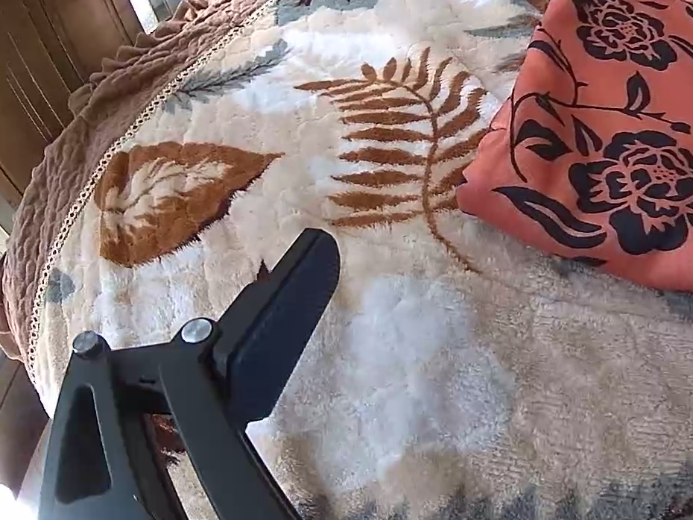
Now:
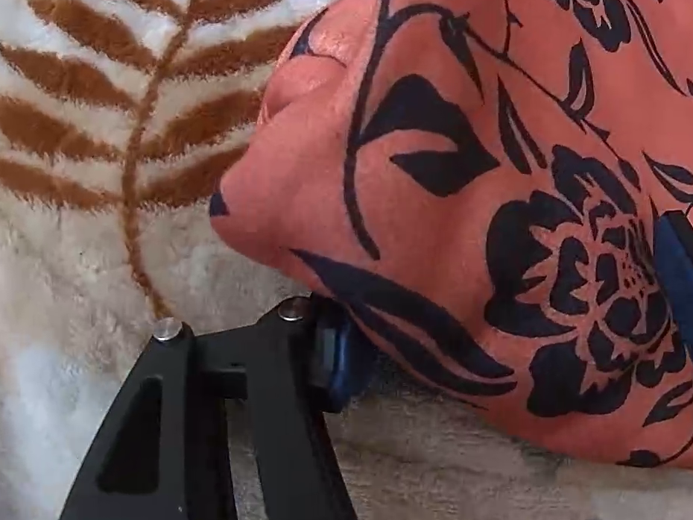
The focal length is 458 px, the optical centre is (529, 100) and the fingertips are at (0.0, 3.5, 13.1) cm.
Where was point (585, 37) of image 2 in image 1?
[641, 69]
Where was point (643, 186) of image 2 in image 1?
out of view
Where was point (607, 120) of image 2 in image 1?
[662, 107]
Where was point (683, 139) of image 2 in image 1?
out of view
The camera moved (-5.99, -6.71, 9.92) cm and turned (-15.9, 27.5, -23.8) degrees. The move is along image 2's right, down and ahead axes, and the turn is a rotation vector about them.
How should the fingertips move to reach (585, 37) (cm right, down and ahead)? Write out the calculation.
Same point in image 1: (641, 69)
Lens distortion: small
With the camera's turn undone = (641, 69) rotated by (15.9, -27.5, 23.8) degrees = (453, -58)
Shift in x = 453 - 585 = -132 px
Pixels from centre = 453 - 529 = -76 px
Depth = (focal length * move right - pixels from centre * move ahead) / shift = (458 * (-5.99) - (-76) * 9.92) / (-132) = (-2743.42 - (-753.92)) / (-132) = -1989.5 / (-132) = 15.1 cm
Right of the camera = (x - centre x) * depth / focal length = (585 - 529) * 15.1 / 458 = 1.8 cm
Down from the camera = (y - centre y) * depth / focal length = (37 - 100) * 15.1 / 458 = -2.1 cm
Offset = (right, down, depth) - fingertips = (1.8, -2.1, 15.1) - (0.0, 3.5, 13.1) = (1.8, -5.6, 2.0) cm
Is that point where the fingertips would close? no
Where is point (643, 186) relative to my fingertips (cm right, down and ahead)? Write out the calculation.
Same point in image 1: out of view, so can't triangulate
Estimated depth ≈ 13.7 cm
Right of the camera ≈ 3.5 cm
Down from the camera ≈ 2.7 cm
Offset = (right, down, depth) - fingertips = (3.5, 2.7, 13.7) - (0.0, 3.5, 13.1) = (3.5, -0.8, 0.6) cm
Is that point where the fingertips would close? maybe
